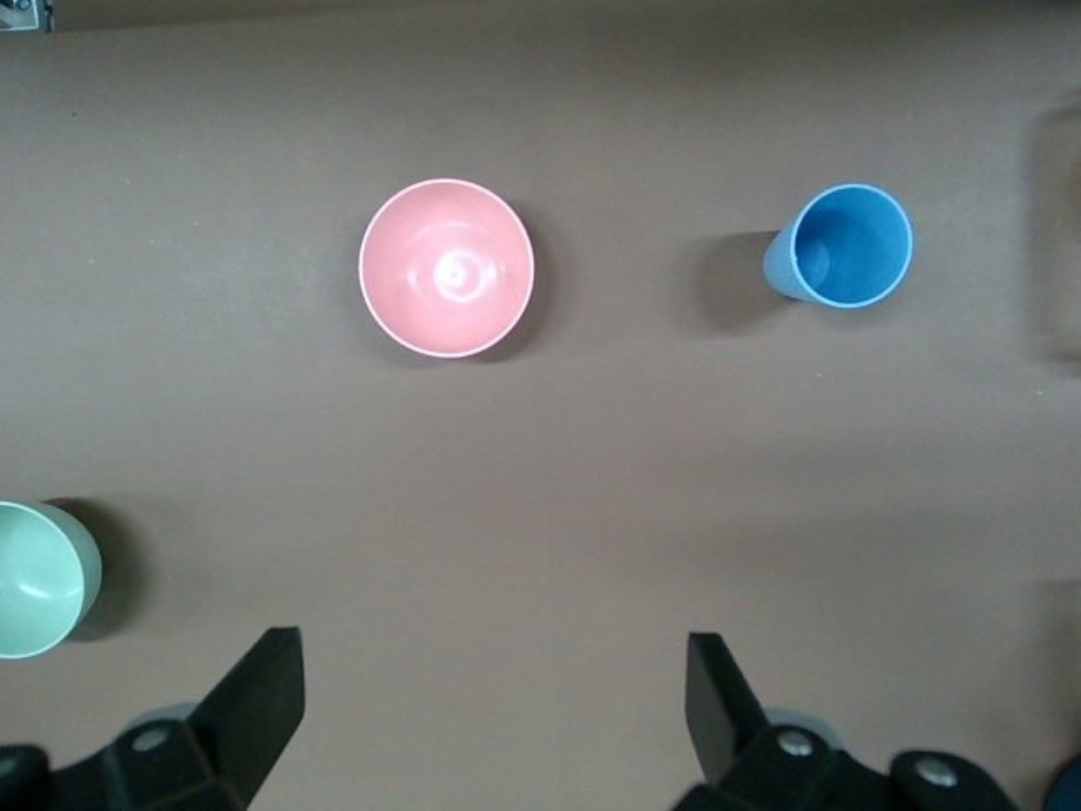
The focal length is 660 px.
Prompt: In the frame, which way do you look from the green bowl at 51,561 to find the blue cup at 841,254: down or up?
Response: up

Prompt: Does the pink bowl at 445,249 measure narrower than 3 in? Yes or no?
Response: no

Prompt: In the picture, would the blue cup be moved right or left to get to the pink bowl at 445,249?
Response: left

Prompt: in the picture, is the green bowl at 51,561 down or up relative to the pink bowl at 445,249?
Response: down

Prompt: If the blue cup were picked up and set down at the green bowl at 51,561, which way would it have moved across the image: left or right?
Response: left

